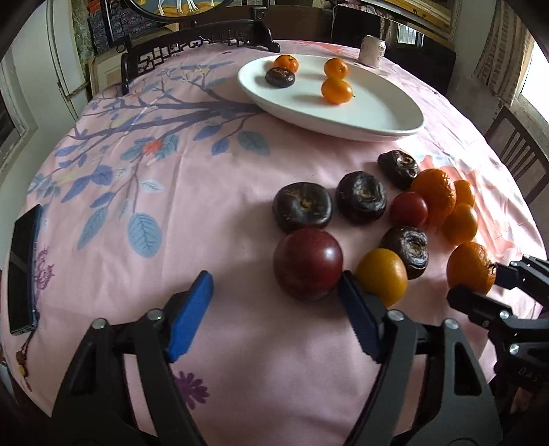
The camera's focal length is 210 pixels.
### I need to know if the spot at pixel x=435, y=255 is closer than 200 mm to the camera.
yes

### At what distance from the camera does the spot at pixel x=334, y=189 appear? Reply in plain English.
That's 169 mm.

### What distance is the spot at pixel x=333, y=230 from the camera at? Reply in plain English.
Around 147 mm.

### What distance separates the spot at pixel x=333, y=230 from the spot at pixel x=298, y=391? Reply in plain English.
About 110 mm.

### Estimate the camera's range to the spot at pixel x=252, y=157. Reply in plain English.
Somewhere near 184 mm.

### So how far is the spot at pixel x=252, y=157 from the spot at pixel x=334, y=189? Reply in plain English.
The distance is about 77 mm.

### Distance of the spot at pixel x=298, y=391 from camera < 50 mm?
no

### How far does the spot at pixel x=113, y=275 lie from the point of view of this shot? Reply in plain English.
About 117 mm.

